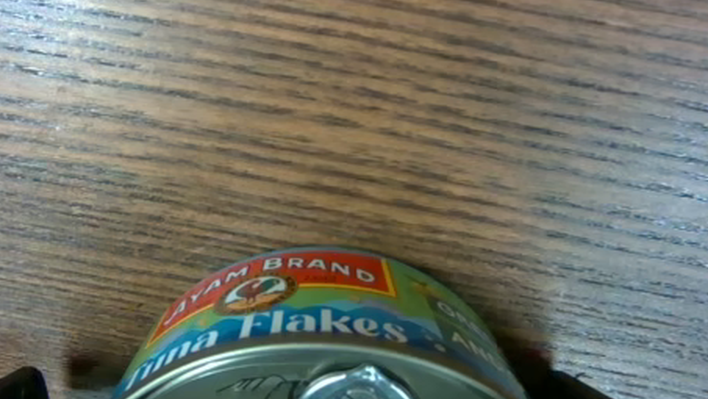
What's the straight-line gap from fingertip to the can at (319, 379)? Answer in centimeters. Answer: 3.1 centimeters
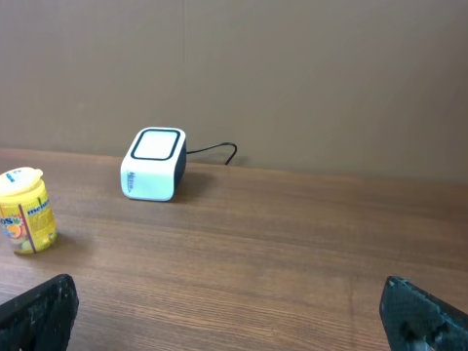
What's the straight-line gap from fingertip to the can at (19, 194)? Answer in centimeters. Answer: 36.2 centimeters
